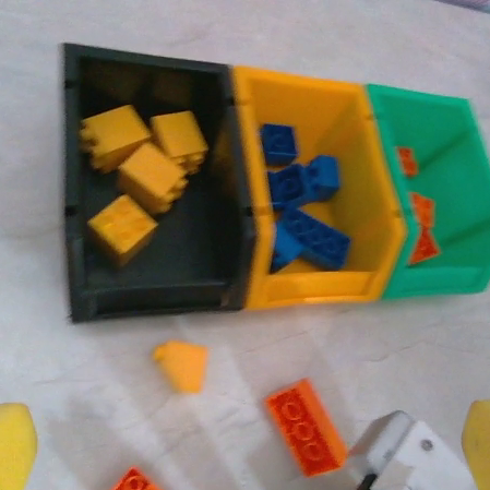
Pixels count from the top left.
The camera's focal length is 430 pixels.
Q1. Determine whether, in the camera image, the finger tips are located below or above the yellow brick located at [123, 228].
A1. below

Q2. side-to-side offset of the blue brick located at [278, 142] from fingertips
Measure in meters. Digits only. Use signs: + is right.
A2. 0.031

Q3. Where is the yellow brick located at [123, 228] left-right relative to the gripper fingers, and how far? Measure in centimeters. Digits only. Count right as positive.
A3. -8.3

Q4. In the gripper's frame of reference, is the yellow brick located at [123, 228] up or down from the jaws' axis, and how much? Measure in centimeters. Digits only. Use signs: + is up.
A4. -3.5

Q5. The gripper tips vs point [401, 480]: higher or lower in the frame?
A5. higher

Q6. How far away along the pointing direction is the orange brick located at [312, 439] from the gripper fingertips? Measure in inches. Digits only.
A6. 6.1

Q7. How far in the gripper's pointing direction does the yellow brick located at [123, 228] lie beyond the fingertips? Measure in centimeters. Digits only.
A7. 20.6

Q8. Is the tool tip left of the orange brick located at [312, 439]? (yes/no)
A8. yes

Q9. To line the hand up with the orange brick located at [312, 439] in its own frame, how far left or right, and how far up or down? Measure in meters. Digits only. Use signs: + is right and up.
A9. (0.049, -0.179)

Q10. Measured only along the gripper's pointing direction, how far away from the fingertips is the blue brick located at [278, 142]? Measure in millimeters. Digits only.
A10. 326

